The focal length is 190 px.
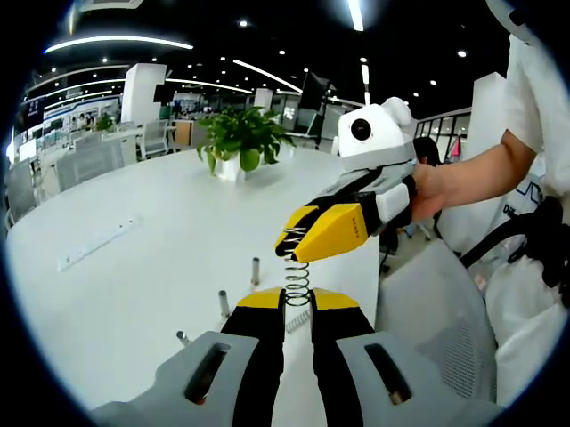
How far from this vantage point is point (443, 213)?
91.62 inches

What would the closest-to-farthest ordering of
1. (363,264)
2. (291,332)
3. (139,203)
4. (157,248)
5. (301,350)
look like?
1. (301,350)
2. (291,332)
3. (157,248)
4. (363,264)
5. (139,203)

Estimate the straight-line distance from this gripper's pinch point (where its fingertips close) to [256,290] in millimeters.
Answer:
209

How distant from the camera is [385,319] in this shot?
267 mm

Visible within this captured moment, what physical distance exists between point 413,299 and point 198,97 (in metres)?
6.867

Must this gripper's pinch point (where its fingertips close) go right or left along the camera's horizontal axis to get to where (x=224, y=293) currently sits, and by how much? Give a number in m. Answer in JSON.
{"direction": "left", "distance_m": 0.093}

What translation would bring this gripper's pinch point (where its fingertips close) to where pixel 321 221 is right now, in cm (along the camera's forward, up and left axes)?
(-0.6, 5.1, -1.3)

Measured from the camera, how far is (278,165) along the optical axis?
3.322 ft

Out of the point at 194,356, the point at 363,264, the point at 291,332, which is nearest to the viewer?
the point at 194,356

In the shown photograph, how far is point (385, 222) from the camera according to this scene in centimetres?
12.2

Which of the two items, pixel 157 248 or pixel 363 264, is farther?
pixel 363 264

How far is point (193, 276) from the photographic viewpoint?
0.287 meters

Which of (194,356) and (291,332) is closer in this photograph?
(194,356)

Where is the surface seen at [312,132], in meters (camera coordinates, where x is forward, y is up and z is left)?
(1.844, 0.789, -0.192)

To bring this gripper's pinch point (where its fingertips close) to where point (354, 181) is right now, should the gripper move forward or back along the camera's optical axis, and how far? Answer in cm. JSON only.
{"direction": "forward", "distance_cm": 5.6}

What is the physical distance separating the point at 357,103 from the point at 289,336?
21.815ft

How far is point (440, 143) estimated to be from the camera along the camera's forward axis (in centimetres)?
376.2

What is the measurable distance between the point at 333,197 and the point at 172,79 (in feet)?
21.968

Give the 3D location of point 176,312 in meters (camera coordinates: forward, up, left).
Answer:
(0.214, -0.159, 0.177)

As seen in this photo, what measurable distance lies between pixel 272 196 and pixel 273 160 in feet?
0.540

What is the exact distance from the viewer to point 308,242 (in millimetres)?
102

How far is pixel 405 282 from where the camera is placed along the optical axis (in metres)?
0.286

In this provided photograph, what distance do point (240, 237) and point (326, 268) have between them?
0.659 ft

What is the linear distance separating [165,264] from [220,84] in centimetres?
666.2

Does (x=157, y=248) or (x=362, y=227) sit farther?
(x=157, y=248)

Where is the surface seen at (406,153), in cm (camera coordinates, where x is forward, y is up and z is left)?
(14.6, 5.0, -10.3)

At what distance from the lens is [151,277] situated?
250mm
